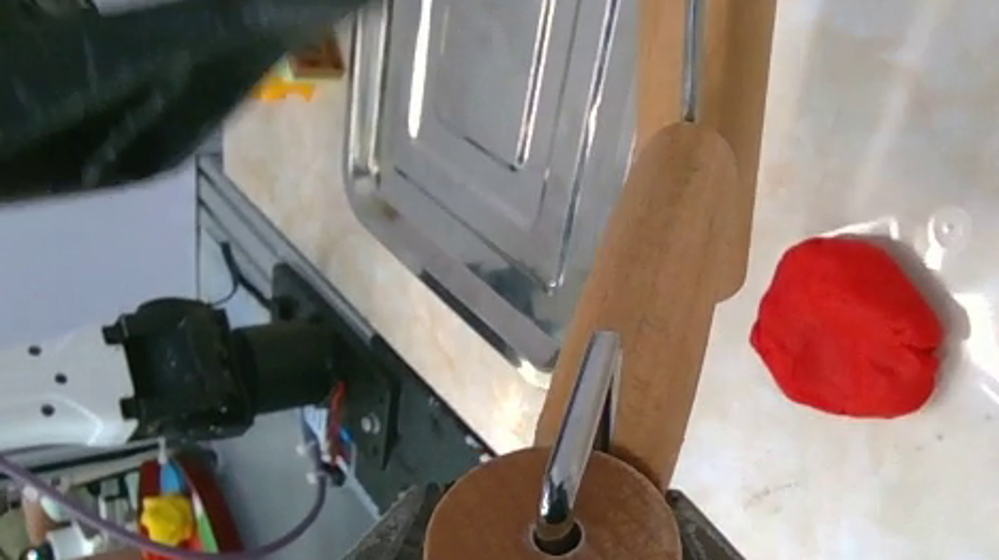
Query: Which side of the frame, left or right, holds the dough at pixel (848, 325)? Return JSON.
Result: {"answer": "right"}
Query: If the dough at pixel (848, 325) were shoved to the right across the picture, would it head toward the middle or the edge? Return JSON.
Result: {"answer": "the edge"}
